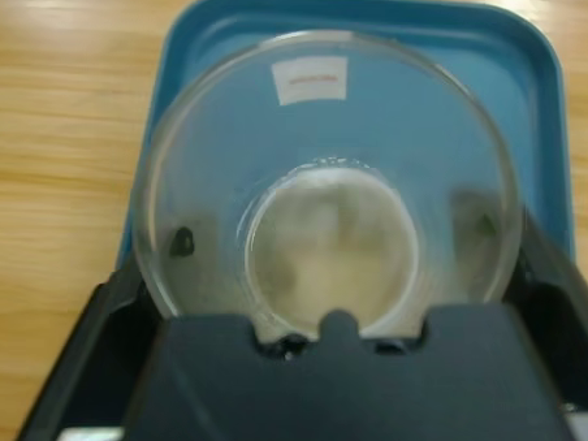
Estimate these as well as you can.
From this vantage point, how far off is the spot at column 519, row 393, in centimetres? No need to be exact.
approximately 4 cm
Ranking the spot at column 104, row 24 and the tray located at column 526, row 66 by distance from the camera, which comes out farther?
the spot at column 104, row 24
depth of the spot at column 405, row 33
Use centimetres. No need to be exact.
approximately 18 cm
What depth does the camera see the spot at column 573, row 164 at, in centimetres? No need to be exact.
approximately 16 cm
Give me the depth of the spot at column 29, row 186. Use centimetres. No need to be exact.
approximately 17 cm
